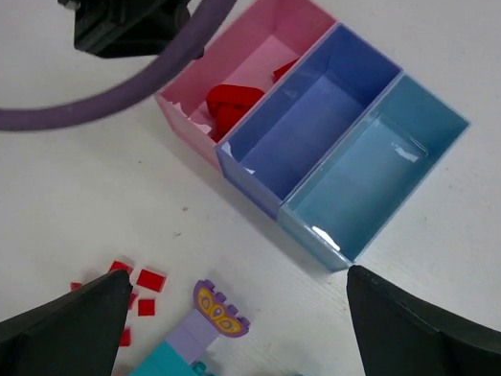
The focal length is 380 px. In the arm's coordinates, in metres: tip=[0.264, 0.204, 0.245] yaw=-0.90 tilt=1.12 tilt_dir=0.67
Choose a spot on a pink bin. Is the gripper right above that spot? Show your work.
Pink bin: pixel (278, 30)
Where the gripper would land: (247, 304)
Error right in the image ≈ 0.037 m
Error up in the image ≈ 0.288 m
Image right, in the arm's axes = (cos(yaw), sin(yaw)) = (cos(-0.90), sin(-0.90)) = (0.622, -0.783)
Image up, in the arm's axes = (-sin(yaw), cos(yaw)) = (0.783, 0.622)
Move = error right × image right + error up × image up = 0.037 × (0.622, -0.783) + 0.288 × (0.783, 0.622) = (0.249, 0.150) m
New position = tip + move = (0.264, 0.204) + (0.249, 0.150) = (0.513, 0.354) m
Distance to move = √(0.249² + 0.150²) = 0.291 m
Lined up (within 0.02 m)? 0.291 ≥ 0.02, so no
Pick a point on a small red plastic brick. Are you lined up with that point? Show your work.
Small red plastic brick: pixel (151, 281)
Where the gripper would land: (247, 304)
Error right in the image ≈ -0.092 m
Error up in the image ≈ 0.022 m
Image right, in the arm's axes = (cos(yaw), sin(yaw)) = (cos(-0.90), sin(-0.90)) = (0.622, -0.783)
Image up, in the arm's axes = (-sin(yaw), cos(yaw)) = (0.783, 0.622)
Move = error right × image right + error up × image up = -0.092 × (0.622, -0.783) + 0.022 × (0.783, 0.622) = (-0.040, 0.086) m
New position = tip + move = (0.264, 0.204) + (-0.040, 0.086) = (0.224, 0.290) m
Distance to move = √((-0.040)² + 0.086²) = 0.095 m
Lined up (within 0.02 m)? 0.095 ≥ 0.02, so no
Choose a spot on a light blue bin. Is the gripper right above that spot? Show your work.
Light blue bin: pixel (343, 204)
Where the gripper would land: (247, 304)
Error right in the image ≈ 0.096 m
Error up in the image ≈ 0.096 m
Image right, in the arm's axes = (cos(yaw), sin(yaw)) = (cos(-0.90), sin(-0.90)) = (0.622, -0.783)
Image up, in the arm's axes = (-sin(yaw), cos(yaw)) = (0.783, 0.622)
Move = error right × image right + error up × image up = 0.096 × (0.622, -0.783) + 0.096 × (0.783, 0.622) = (0.135, -0.015) m
New position = tip + move = (0.264, 0.204) + (0.135, -0.015) = (0.399, 0.189) m
Distance to move = √(0.135² + (-0.015)²) = 0.136 m
Lined up (within 0.02 m)? 0.136 ≥ 0.02, so no
